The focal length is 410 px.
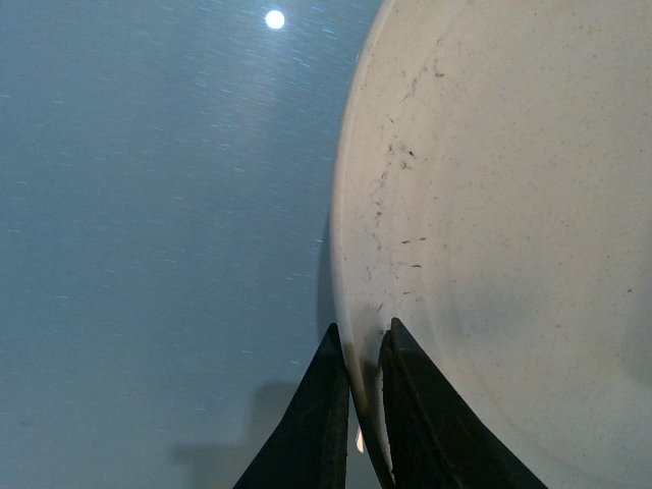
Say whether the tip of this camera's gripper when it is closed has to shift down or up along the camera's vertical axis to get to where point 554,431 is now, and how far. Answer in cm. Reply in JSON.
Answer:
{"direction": "down", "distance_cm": 3.0}

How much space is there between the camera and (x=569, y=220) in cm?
11.4

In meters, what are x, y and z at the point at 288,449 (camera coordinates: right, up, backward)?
(-0.006, -0.032, -0.064)

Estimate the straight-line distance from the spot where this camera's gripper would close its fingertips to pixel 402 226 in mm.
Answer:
30

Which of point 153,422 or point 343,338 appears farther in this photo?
point 153,422

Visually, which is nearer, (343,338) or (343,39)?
(343,338)

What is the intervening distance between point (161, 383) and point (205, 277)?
3.4cm

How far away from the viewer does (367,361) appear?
93mm

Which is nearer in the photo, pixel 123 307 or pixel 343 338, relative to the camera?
pixel 343 338

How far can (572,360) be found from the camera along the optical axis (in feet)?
0.377

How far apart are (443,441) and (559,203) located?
3.14 inches

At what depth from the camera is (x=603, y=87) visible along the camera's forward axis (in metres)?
0.114

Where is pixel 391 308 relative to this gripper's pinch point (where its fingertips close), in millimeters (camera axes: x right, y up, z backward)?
(8, 7, -2)

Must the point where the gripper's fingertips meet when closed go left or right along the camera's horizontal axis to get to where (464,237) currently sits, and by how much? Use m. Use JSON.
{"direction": "right", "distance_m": 0.029}

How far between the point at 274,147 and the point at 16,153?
74 mm

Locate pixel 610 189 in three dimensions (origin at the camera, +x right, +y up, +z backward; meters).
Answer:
(0.081, 0.017, -0.115)

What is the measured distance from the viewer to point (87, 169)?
117mm

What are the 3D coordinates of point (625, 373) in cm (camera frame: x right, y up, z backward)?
(8.7, -3.6, -11.7)

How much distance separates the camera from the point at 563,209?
0.113 metres

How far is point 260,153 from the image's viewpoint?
0.381 feet

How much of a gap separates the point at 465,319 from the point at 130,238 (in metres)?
0.098

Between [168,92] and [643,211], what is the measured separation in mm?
140

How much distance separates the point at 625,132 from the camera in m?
0.115

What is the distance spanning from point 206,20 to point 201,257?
0.068 metres

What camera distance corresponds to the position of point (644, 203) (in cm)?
11.6
